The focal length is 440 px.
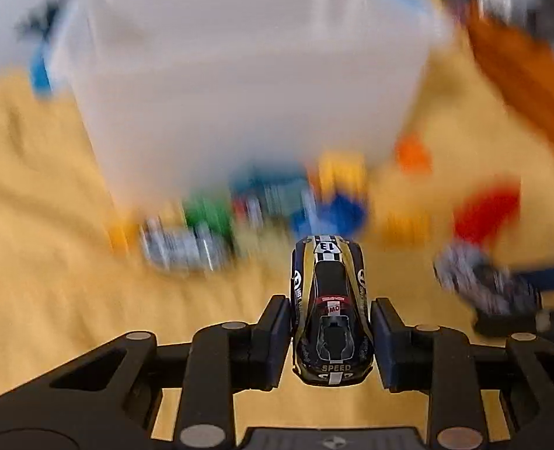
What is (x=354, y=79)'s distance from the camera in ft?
0.925

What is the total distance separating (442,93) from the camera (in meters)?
0.440

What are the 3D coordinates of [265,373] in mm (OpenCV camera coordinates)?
(-3, 35, 100)

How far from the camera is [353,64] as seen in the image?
10.62 inches

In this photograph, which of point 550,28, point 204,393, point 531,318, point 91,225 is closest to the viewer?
point 204,393

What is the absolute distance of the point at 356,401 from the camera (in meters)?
0.220

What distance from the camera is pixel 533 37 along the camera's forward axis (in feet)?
1.213

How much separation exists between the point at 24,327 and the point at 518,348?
27.2cm

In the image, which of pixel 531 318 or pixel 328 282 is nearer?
pixel 328 282

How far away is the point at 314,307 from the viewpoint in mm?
132

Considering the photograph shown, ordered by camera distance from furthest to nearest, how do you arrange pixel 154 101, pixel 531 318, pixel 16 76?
1. pixel 16 76
2. pixel 154 101
3. pixel 531 318

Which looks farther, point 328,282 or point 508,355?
point 328,282

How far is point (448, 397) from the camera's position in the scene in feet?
0.229

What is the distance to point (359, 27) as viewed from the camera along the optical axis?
0.384 metres

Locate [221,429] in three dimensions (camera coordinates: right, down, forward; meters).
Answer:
(-0.010, 0.033, 0.065)

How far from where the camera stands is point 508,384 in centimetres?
8.3

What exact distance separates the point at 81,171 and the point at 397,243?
268 mm

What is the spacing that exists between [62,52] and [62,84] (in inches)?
1.11

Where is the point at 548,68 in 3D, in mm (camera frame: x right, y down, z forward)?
(286, -168, 377)

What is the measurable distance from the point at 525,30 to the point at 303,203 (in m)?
0.321

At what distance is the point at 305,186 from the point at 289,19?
19.1 centimetres

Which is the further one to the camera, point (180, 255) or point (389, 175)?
point (389, 175)

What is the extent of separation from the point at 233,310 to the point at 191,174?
106 mm
